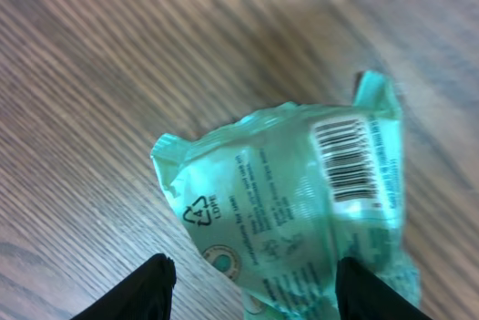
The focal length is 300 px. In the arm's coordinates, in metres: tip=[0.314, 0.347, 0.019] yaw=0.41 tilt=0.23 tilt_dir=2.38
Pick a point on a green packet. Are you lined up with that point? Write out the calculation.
Green packet: pixel (283, 187)
Where the gripper would land: (260, 271)
Gap right in the image ~ 0.007 m
Gap up in the image ~ 0.028 m
Image right, in the arm's axes = (cos(yaw), sin(yaw)) = (cos(0.41), sin(0.41)) = (0.917, 0.399)
Image up, in the arm's axes = (-sin(yaw), cos(yaw)) = (-0.399, 0.917)
Move = gap right * image right + gap up * image up = 0.007 * (0.917, 0.399) + 0.028 * (-0.399, 0.917) = (-0.005, 0.028) m
New position = tip + move = (0.314, 0.347) + (-0.005, 0.028) = (0.309, 0.375) m
Distance to move = sqrt((-0.005)**2 + 0.028**2) = 0.028 m
Lined up (within 0.02 m)? 0.028 >= 0.02, so no
